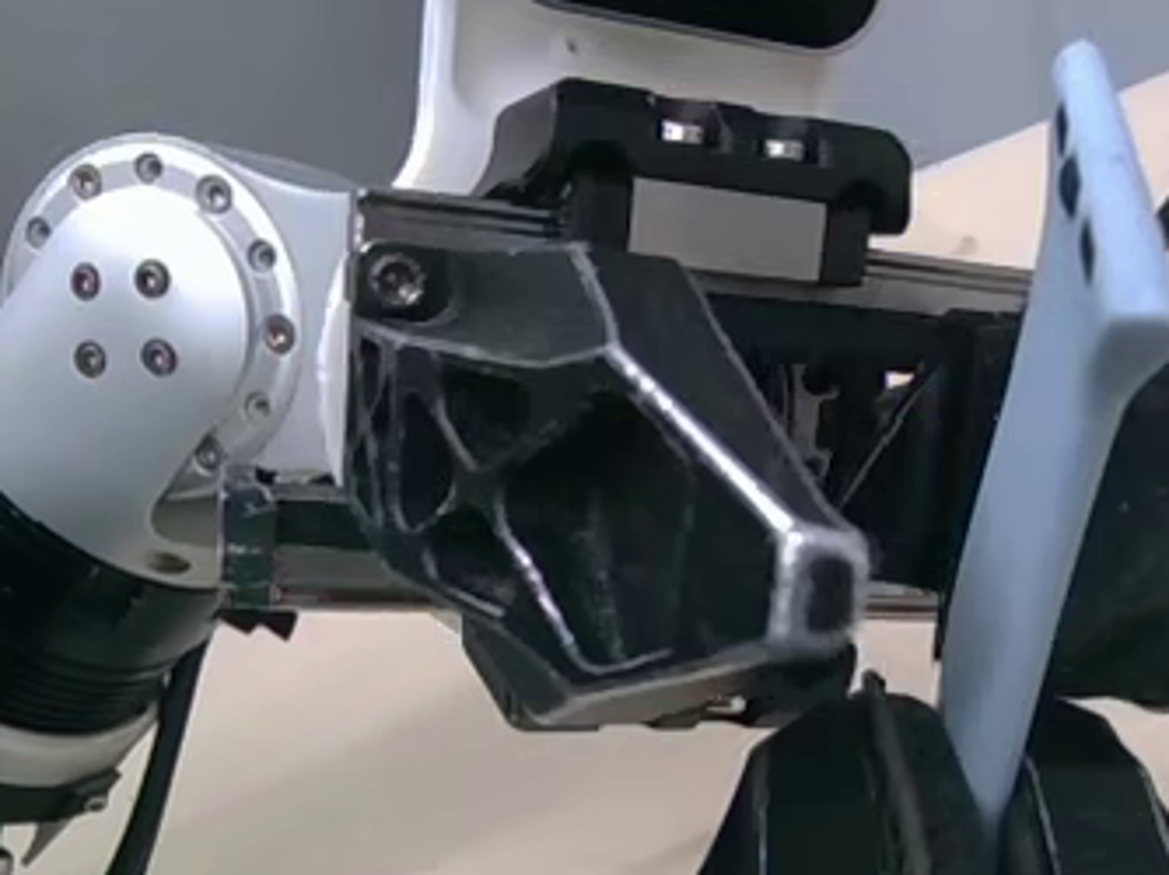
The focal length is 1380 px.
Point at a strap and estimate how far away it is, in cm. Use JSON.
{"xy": [1065, 414], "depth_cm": 6.5}
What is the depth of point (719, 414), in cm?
7.6
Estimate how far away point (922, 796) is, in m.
0.072
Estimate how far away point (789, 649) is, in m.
0.070
